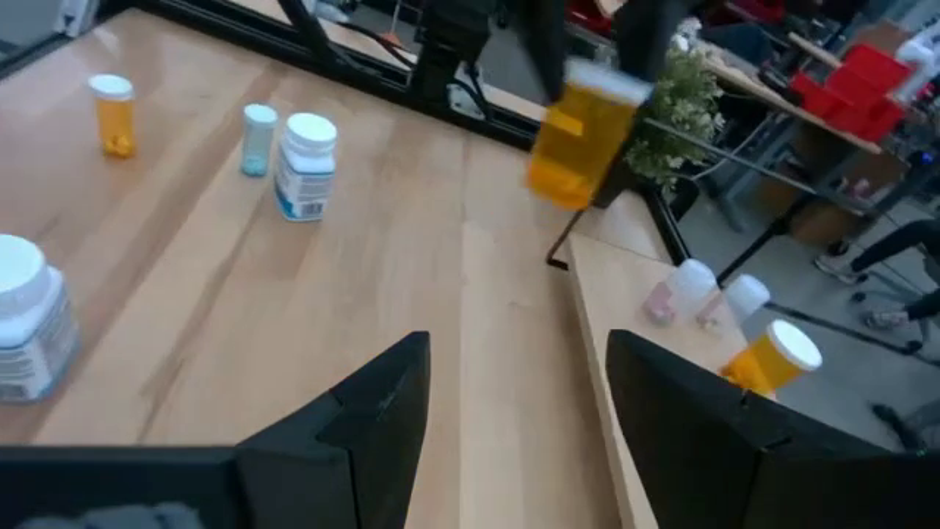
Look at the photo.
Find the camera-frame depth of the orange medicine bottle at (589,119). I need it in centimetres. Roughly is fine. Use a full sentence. The distance between the lens and the orange medicine bottle at (589,119) is 23 cm.
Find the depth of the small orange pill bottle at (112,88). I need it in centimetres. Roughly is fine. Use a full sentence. The distance between the lens and the small orange pill bottle at (112,88) is 35 cm.
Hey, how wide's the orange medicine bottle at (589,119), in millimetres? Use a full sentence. The real-world width of the orange medicine bottle at (589,119) is close to 40 mm.
